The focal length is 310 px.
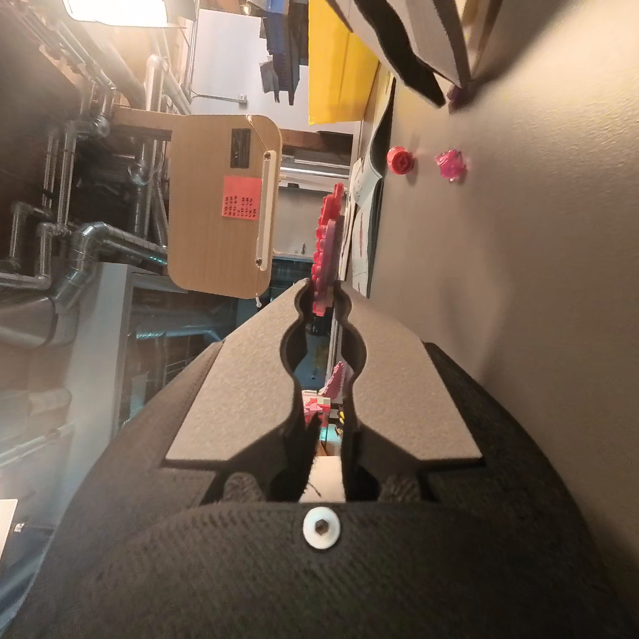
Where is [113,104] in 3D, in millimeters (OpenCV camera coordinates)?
(-1779, -1874, 2734)

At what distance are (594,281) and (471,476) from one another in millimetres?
52

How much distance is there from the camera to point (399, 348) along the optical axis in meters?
0.094

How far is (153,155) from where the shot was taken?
3193mm

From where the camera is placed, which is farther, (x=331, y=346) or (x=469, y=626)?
(x=331, y=346)

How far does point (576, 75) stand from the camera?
80 mm

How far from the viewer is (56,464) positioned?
2865 millimetres

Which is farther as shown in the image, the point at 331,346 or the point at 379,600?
the point at 331,346

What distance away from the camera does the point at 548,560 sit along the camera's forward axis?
5.0cm

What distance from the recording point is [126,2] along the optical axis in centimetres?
72.9

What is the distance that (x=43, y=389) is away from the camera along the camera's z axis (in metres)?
2.868

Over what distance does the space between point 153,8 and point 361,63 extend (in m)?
0.715

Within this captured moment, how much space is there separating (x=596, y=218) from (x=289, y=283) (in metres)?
4.928

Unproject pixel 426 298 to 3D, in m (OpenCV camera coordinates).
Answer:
(0.059, -0.012, 0.169)

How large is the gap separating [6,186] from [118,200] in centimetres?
114.2

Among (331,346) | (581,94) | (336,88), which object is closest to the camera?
(581,94)

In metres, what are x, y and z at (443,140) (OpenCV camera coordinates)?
(0.069, -0.099, 0.168)

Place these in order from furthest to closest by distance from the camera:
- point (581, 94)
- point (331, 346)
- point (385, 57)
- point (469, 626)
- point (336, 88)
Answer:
point (331, 346) → point (336, 88) → point (385, 57) → point (581, 94) → point (469, 626)

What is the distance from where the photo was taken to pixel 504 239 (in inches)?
4.09

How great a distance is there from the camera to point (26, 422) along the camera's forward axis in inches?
94.93

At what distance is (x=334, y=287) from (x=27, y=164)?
11.788 ft

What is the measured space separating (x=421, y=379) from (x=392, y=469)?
0.026 meters
